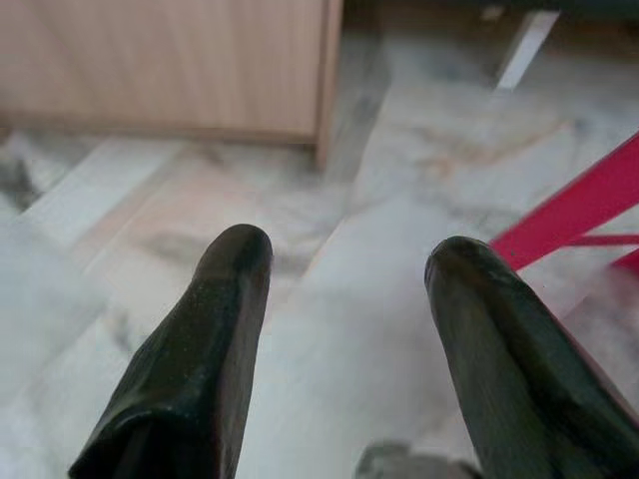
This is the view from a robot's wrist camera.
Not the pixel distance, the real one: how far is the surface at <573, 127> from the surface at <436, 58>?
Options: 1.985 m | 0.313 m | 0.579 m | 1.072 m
0.313 m
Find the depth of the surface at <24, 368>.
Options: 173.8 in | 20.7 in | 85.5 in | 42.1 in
20.7 in
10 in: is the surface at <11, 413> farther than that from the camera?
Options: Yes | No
Yes
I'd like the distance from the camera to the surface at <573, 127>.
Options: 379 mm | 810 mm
810 mm
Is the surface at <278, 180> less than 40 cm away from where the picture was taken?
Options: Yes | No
No
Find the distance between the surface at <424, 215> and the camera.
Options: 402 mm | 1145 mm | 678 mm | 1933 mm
678 mm
